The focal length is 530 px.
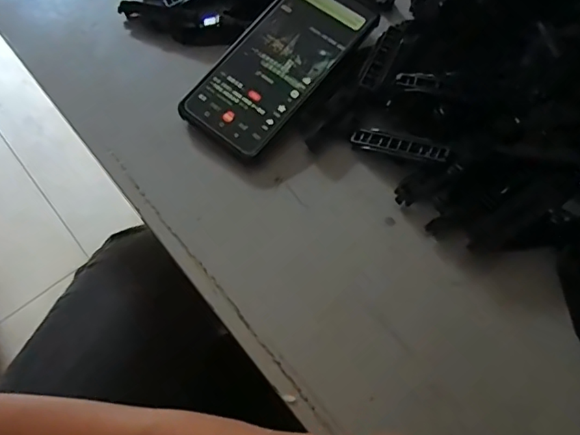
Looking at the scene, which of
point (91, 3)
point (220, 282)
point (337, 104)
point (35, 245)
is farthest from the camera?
point (35, 245)

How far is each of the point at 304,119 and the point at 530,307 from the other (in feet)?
0.68

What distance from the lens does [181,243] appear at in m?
0.38

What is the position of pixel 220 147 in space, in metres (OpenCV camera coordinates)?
(-0.053, -0.054, 0.402)

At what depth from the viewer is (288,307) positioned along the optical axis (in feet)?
1.16

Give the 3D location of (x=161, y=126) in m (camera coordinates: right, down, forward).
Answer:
(-0.102, -0.072, 0.414)

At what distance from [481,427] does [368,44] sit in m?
0.29

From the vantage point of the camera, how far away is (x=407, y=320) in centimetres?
35.0

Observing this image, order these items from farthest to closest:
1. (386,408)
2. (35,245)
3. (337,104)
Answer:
(35,245) → (337,104) → (386,408)

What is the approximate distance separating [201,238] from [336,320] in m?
0.11

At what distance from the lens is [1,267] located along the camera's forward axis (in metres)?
1.02

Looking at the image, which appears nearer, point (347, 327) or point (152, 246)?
point (347, 327)

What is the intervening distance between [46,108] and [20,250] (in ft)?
1.10

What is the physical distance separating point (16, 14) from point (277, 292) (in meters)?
0.37

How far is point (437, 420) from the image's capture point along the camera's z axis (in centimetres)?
32.0

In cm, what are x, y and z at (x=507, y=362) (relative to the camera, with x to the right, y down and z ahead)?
(13.7, 9.1, 33.7)

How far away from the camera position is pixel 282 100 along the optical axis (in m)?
0.41

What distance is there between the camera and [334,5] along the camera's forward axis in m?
0.43

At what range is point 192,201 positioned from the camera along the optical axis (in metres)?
0.39

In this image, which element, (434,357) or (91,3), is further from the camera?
(91,3)

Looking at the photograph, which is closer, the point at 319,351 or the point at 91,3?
the point at 319,351

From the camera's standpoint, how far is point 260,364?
33.7 centimetres

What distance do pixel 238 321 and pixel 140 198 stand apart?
0.12 m
